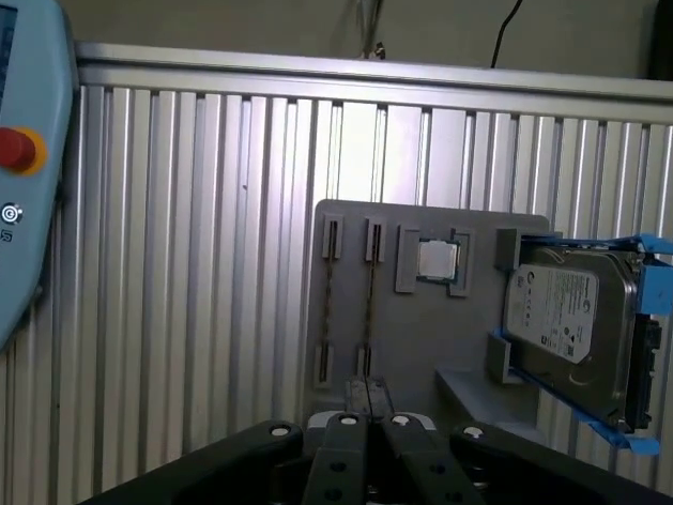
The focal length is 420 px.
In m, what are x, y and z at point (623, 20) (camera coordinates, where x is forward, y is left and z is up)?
(1.107, -0.750, 0.606)

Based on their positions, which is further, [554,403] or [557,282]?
[554,403]

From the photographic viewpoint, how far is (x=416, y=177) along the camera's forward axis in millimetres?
371

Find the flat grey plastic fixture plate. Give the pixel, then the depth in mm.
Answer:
(421,351), 372 mm

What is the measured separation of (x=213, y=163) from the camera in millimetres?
367

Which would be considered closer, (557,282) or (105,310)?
(557,282)

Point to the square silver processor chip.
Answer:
[436, 259]

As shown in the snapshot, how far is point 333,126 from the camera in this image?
0.370 meters

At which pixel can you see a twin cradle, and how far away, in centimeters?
(324, 364), 35.4 centimeters

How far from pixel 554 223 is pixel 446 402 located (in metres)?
0.187

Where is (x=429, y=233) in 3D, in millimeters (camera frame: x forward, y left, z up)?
(366, -80, 16)

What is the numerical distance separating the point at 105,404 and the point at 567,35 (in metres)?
1.284

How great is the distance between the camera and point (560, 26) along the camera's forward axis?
1091mm

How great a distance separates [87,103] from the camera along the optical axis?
1.197ft

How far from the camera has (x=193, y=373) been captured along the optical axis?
37.4 cm

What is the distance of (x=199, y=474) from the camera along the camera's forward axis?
0.084 m

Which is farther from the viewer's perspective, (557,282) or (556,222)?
(556,222)

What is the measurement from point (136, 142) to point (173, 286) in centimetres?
12.8

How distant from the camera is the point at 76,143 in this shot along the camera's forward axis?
36.3 centimetres

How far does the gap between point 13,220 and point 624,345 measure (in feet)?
1.404
